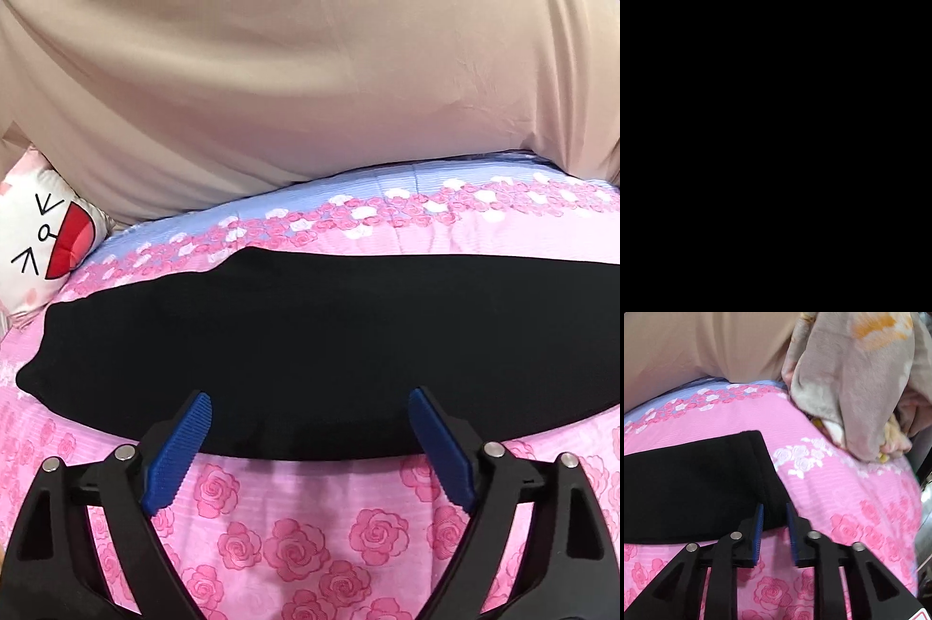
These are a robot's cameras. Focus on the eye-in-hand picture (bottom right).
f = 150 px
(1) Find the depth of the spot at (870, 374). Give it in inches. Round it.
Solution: 7
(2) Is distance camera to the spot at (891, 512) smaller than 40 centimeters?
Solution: Yes.
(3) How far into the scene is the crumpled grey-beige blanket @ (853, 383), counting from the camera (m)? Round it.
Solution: 0.22
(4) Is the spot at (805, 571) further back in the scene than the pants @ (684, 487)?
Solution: No.
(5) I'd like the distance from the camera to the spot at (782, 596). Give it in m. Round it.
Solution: 0.09
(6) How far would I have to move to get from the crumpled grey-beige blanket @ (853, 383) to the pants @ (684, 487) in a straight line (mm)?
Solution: 314
